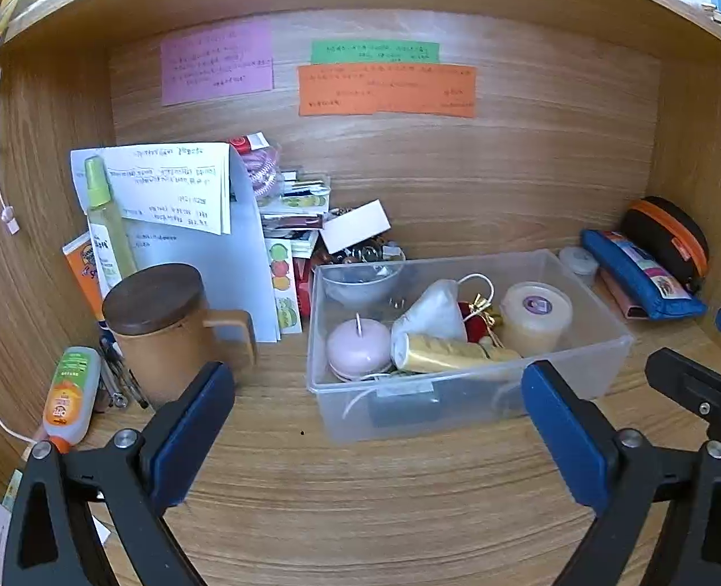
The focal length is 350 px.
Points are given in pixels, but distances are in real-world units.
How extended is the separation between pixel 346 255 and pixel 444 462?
0.787ft

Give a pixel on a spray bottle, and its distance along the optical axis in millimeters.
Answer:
(102,222), 253 millimeters

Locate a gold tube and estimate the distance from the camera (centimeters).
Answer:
(447, 353), 24.8 centimeters

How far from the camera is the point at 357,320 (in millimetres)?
302

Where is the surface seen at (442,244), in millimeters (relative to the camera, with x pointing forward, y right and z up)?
(456, 109, 64)

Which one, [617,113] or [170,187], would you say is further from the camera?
[617,113]

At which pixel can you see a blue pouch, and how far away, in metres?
(635, 273), 0.335 metres

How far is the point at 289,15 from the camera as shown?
29.4cm

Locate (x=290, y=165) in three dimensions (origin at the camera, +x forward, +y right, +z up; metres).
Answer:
(0.396, -0.085, 0.152)

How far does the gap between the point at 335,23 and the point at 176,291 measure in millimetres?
321

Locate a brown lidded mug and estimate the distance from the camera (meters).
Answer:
(167, 336), 0.222 meters

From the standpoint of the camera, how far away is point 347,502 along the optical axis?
0.708ft

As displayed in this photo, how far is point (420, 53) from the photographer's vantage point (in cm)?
32.6

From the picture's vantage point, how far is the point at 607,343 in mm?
224

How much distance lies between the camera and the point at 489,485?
216 millimetres

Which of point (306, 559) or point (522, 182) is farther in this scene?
point (522, 182)

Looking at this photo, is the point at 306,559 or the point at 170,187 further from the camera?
the point at 170,187

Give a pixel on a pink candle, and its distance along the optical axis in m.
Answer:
(355, 347), 0.297 m

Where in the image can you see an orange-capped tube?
(68, 398)

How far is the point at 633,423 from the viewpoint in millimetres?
232

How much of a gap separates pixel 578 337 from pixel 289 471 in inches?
11.32

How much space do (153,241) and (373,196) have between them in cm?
26.3

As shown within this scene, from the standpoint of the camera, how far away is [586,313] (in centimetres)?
28.2
